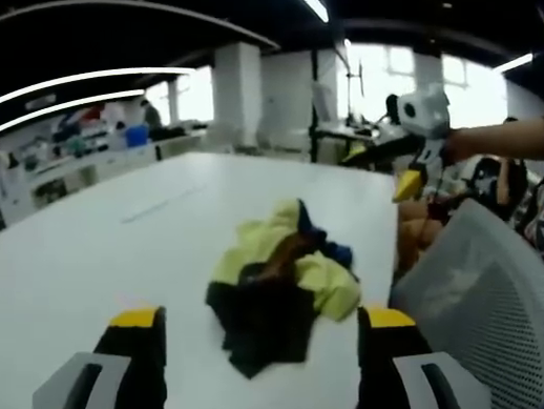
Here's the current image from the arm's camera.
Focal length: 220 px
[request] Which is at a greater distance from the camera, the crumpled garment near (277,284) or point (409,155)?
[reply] point (409,155)
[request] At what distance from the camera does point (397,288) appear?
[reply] approx. 267 millimeters
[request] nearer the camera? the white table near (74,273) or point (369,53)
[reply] the white table near (74,273)
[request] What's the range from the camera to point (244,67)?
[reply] approx. 3939 millimeters
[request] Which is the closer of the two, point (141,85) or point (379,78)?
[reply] point (379,78)
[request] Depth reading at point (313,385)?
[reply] approx. 157 millimeters
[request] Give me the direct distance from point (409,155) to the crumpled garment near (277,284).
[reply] approx. 276 millimeters
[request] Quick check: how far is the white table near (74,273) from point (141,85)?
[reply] approx. 6908 millimeters
